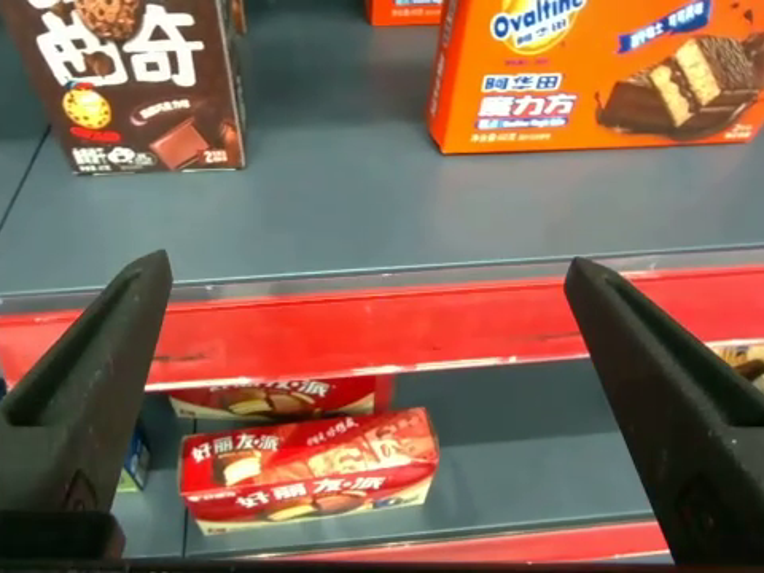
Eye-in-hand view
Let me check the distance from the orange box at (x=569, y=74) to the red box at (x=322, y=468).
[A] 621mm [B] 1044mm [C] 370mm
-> C
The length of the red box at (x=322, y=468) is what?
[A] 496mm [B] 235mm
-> B
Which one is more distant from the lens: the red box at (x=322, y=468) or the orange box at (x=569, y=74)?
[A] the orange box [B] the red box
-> B
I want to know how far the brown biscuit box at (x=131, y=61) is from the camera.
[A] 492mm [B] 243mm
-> B
